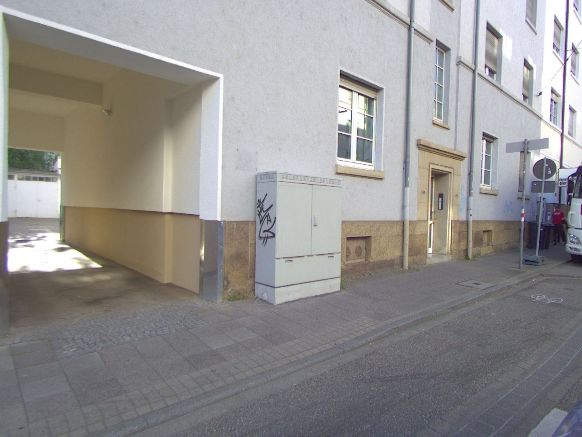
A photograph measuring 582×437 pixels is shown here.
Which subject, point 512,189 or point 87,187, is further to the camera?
point 512,189

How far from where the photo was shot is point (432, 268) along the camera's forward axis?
8.15m

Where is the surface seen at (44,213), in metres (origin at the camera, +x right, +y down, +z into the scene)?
(-16.61, -0.32, 25.20)

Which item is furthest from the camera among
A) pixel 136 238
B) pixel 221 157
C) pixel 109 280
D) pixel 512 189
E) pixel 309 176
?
pixel 512 189

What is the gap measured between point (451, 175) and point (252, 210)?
6670 millimetres

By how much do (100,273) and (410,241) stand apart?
6.50 m

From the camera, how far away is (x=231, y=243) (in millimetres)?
5255

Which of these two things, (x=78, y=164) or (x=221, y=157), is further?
(x=78, y=164)

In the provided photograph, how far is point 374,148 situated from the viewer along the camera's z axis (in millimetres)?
7750

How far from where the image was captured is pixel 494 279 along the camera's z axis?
728 centimetres

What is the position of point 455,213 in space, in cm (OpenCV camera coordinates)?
(465, -15, 999)

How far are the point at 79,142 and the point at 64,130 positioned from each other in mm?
2240

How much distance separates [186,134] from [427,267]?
19.6 feet

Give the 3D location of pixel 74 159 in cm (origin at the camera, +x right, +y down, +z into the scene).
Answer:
(-679, -178, 1162)

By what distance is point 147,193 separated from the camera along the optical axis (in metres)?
6.87

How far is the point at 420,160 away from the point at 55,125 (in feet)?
39.2

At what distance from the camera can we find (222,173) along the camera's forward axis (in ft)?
17.0

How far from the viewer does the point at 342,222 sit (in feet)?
22.4

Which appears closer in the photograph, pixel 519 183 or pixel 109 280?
pixel 109 280

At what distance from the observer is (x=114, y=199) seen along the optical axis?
846 cm

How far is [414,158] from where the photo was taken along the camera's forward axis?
8.46 metres

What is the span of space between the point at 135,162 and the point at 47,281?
2563mm

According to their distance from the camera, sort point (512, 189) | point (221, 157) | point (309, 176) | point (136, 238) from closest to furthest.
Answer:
1. point (221, 157)
2. point (309, 176)
3. point (136, 238)
4. point (512, 189)
